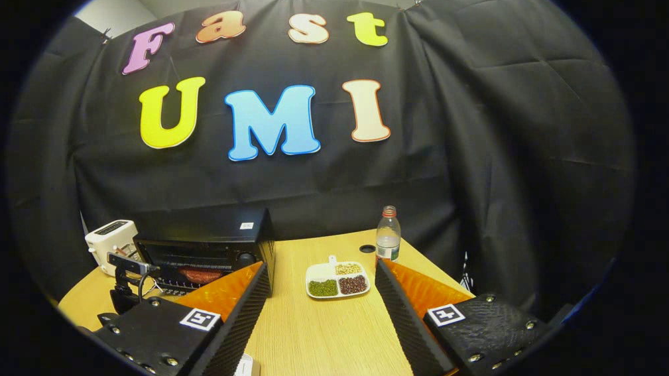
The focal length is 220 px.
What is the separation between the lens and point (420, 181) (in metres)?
0.828

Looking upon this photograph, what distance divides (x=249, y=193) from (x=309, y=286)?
41.5 centimetres

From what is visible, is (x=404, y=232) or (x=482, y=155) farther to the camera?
(x=404, y=232)

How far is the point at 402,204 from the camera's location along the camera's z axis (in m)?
0.821

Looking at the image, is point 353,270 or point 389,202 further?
point 389,202

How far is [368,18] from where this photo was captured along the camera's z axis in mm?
724

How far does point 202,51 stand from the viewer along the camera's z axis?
56.2 cm

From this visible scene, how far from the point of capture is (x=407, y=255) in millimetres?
584

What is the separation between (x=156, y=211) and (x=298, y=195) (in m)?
0.595

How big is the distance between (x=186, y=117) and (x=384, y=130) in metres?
0.751

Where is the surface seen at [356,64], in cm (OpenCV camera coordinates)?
(9.8, -55.6, 72.0)

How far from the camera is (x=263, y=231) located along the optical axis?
1.566ft

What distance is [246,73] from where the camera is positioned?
0.628m

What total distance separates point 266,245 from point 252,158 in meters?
0.354

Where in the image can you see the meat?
(200, 274)

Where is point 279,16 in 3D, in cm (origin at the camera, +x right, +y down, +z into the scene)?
(-22.1, -84.2, 61.3)

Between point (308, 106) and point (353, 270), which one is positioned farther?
point (308, 106)

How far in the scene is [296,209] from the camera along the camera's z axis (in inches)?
29.08
